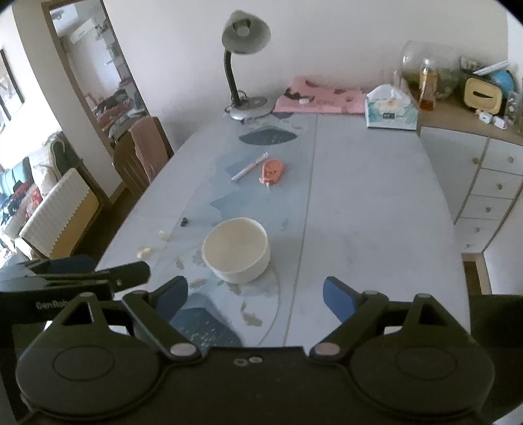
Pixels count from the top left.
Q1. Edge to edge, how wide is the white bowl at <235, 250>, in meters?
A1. 0.113 m

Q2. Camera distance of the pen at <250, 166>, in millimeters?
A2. 619 mm

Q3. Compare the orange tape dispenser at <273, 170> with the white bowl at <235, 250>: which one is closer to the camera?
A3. the white bowl

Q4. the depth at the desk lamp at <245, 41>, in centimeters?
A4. 57.5 cm

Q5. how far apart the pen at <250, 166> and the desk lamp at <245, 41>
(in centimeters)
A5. 39.7 cm

